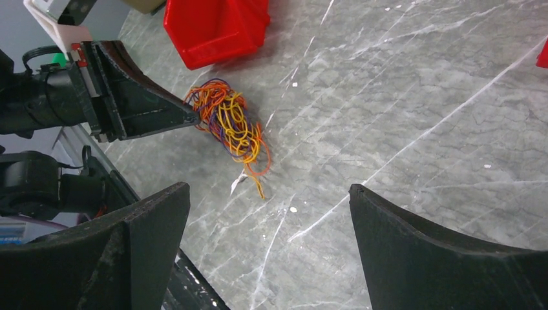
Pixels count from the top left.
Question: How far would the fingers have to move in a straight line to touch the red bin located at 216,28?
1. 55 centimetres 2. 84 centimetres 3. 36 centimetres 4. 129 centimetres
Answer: 3

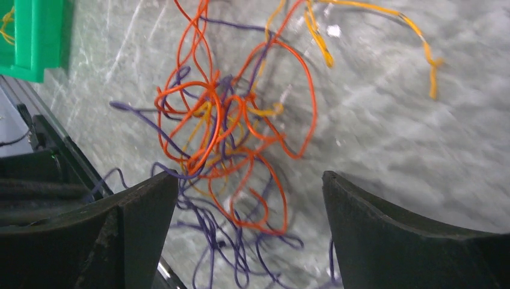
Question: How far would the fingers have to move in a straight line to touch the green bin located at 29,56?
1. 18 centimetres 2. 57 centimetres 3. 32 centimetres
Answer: 3

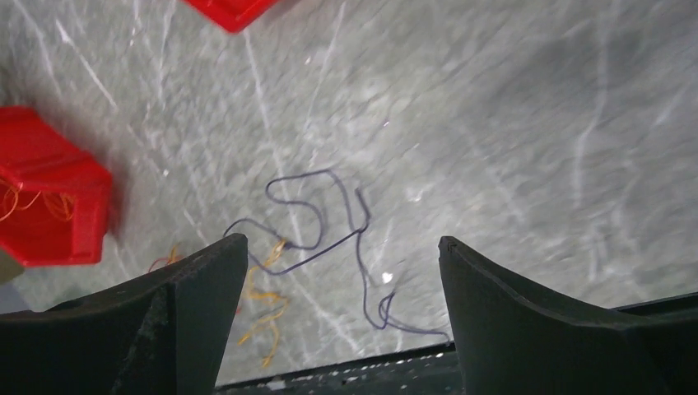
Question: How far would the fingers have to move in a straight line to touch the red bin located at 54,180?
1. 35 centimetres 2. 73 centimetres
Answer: 1

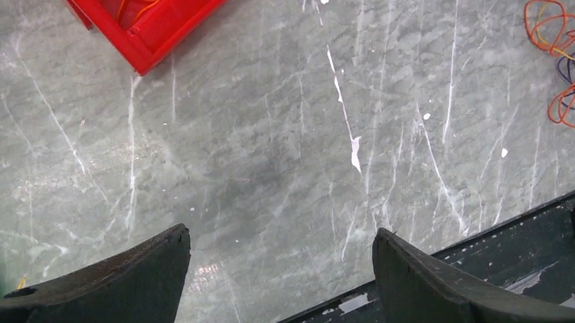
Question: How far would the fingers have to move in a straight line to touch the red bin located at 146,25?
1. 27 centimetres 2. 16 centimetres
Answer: 2

